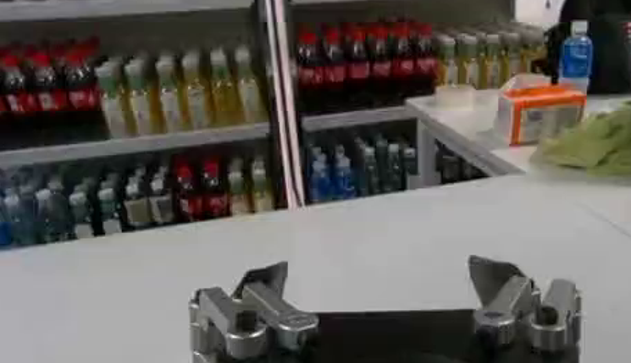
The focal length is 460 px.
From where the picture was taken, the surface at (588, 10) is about one hundred ten centimetres away.
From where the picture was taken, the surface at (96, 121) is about one hundred thirty-four centimetres away.
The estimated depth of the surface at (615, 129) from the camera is sixty-seven centimetres.
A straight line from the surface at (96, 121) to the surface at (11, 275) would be eighty-six centimetres long.
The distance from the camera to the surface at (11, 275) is fifty-six centimetres.
